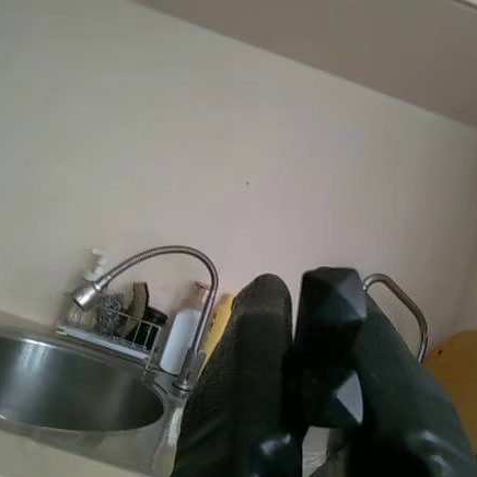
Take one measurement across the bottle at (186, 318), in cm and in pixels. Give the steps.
Real span ≈ 18.7 cm
Edge pixels: (168, 372), (200, 282)
Apparent span = √((200 - 168)² + (372 - 282)²) = 96 px
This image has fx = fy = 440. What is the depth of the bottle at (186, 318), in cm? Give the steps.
Depth = focal length × real span / apparent span = 440 × 18.7 / 96 = 85.7 cm
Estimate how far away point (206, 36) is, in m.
0.976
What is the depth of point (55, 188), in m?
0.928
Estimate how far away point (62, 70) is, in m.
0.945
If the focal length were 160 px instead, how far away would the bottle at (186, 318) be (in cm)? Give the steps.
Depth = focal length × real span / apparent span = 160 × 18.7 / 96 = 31.2 cm
